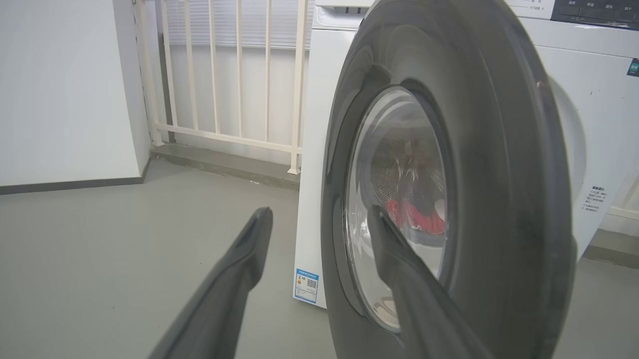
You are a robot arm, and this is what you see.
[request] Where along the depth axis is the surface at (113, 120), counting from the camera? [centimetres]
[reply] Approx. 120.1 centimetres.
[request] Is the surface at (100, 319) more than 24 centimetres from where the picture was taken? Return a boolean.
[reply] True
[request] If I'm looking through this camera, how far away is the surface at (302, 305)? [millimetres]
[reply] Approx. 700 millimetres.
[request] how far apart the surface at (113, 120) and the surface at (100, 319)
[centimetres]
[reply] Approx. 102.4 centimetres.
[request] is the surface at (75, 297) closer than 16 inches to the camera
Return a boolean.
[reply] False
